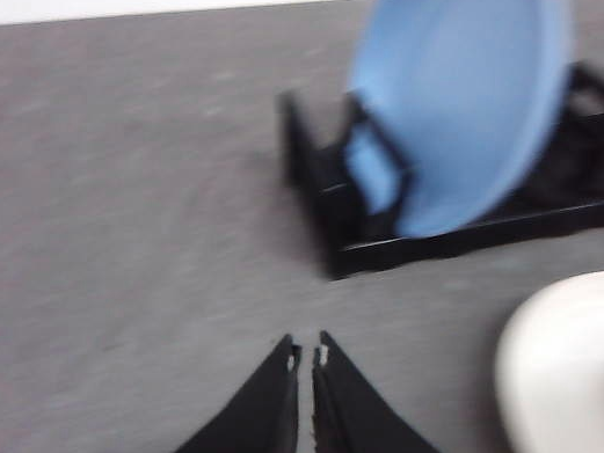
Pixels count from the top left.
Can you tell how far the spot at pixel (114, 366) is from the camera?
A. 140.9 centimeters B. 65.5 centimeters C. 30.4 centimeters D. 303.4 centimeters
C. 30.4 centimeters
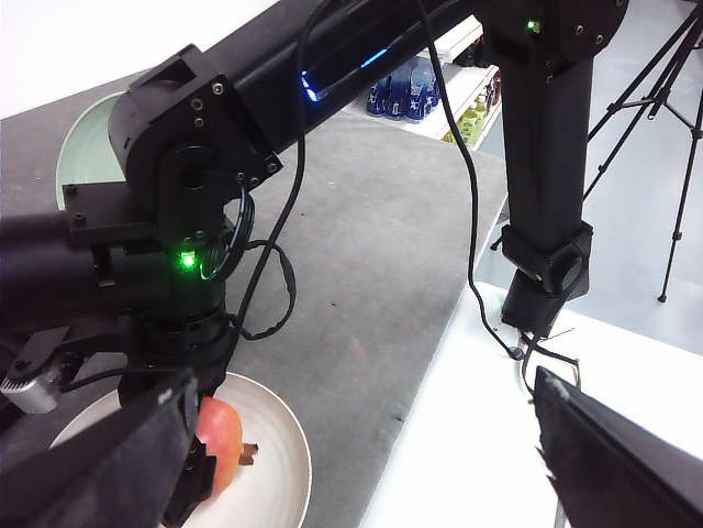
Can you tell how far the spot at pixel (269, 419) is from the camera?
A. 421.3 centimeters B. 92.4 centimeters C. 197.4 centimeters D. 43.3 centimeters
D. 43.3 centimeters
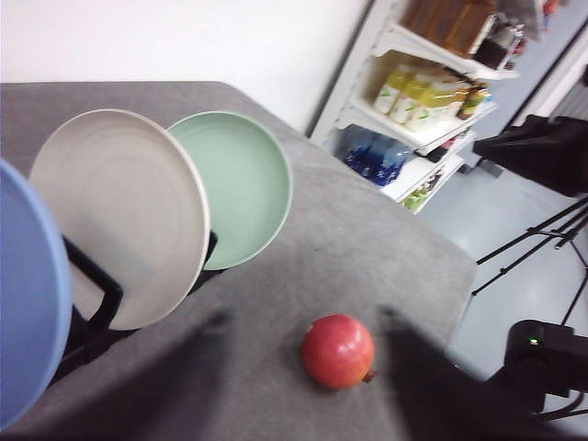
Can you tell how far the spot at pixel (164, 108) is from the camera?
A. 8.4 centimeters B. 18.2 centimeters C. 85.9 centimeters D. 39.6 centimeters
C. 85.9 centimeters
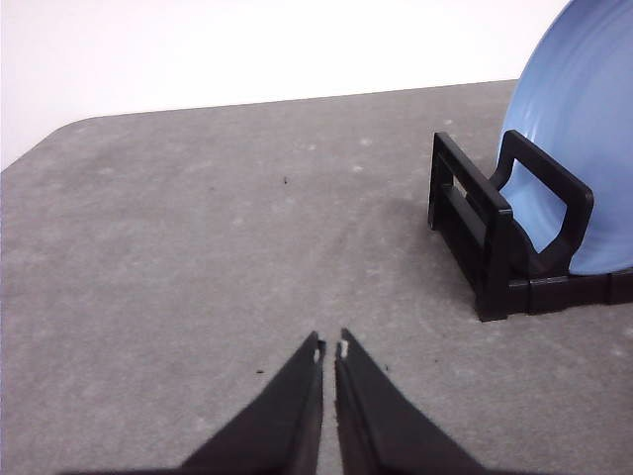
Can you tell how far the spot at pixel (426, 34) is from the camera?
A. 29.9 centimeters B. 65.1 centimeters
B. 65.1 centimeters
